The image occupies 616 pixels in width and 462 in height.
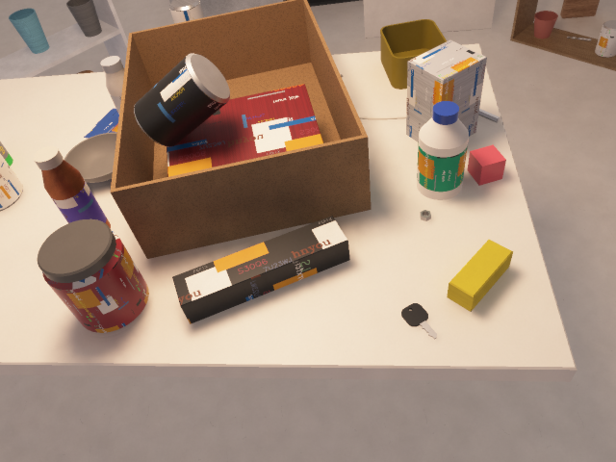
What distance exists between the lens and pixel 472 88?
0.690 metres

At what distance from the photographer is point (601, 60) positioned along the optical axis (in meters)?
1.878

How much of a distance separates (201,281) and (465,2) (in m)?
1.927

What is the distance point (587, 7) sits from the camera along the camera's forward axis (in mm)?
2078

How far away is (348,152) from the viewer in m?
0.603

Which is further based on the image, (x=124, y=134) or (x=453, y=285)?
(x=124, y=134)

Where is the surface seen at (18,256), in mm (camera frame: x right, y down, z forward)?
(-395, 35, 702)

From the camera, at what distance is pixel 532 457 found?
1.017 metres

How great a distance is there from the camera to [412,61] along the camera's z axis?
26.93 inches

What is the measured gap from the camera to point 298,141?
2.275 feet

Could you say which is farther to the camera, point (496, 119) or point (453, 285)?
point (496, 119)

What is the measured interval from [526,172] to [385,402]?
0.851m

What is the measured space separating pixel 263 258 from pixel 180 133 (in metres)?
0.210

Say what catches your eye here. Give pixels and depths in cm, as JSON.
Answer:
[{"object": "bowl", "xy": [94, 157], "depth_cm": 82.3}, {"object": "block", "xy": [479, 274], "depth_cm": 55.4}]

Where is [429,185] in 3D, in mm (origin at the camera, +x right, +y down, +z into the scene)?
(157, -59, 664)

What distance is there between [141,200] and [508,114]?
58.72 inches

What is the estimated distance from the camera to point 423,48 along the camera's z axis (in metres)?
0.930

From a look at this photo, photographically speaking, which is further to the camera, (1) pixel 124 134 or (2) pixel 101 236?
(1) pixel 124 134
